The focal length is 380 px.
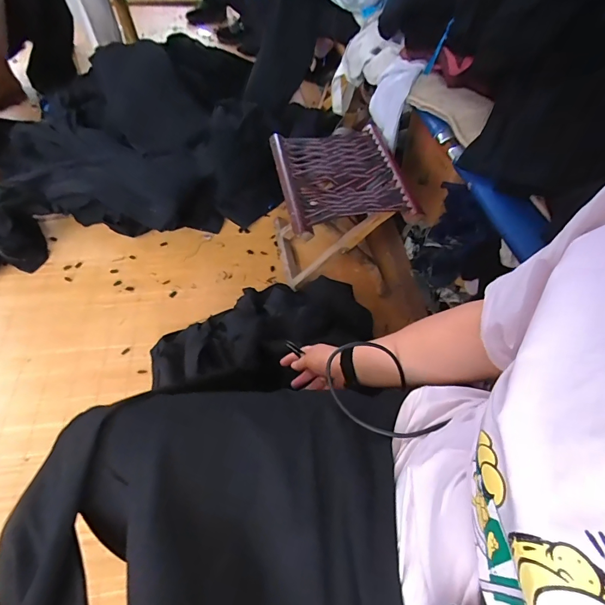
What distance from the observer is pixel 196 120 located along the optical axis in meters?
1.231

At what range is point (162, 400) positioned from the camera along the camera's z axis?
1.392 ft

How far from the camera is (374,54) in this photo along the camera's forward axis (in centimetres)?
101.9

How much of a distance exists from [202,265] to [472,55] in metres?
0.814

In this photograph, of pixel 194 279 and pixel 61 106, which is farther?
pixel 61 106

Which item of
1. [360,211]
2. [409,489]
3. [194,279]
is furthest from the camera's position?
[194,279]

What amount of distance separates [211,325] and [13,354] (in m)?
0.462

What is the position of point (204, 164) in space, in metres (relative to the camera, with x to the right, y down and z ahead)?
(-0.281, -0.396, 1.097)

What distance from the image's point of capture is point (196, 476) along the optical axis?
1.136 feet

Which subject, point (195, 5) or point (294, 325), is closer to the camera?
point (294, 325)

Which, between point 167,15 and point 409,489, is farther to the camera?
point 167,15

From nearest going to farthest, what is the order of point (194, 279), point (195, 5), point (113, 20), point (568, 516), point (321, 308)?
point (568, 516), point (321, 308), point (194, 279), point (113, 20), point (195, 5)

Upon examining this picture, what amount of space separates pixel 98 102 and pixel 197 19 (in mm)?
1360

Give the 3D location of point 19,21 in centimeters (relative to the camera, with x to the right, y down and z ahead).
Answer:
(-113.1, -112.4, 152.9)

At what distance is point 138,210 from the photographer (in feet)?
3.393

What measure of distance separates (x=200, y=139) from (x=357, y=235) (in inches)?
25.65

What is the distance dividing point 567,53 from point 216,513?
836mm

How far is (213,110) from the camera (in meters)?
1.173

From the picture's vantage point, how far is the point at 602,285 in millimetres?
189

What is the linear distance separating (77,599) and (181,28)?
107.18 inches

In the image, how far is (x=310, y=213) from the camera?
0.805 meters

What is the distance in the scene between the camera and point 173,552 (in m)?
0.304

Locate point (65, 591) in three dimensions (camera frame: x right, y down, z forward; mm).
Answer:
(-207, 253, 335)
